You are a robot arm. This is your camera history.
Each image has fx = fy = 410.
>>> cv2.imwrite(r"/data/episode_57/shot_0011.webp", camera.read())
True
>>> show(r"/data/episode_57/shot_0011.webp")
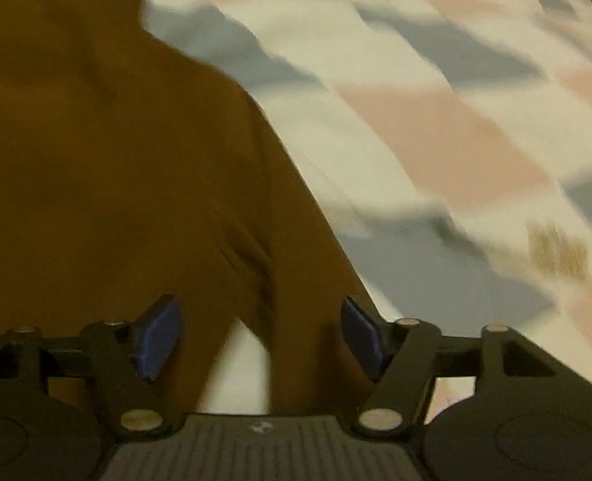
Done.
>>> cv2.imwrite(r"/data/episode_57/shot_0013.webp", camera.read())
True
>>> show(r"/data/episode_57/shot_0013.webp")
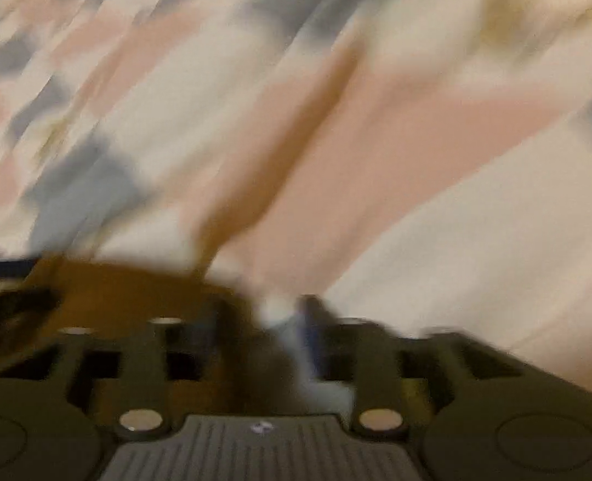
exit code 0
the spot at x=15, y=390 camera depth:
5.6 cm
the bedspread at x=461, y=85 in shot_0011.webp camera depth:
36.9 cm
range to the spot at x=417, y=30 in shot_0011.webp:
39.4 cm
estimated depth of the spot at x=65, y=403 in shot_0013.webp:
5.6 cm
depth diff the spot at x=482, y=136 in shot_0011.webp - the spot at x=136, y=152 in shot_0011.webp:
12.4 cm
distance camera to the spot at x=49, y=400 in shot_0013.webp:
5.6 cm
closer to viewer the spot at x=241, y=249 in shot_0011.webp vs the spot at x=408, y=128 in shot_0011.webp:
the spot at x=241, y=249 in shot_0011.webp
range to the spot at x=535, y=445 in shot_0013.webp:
5.0 cm
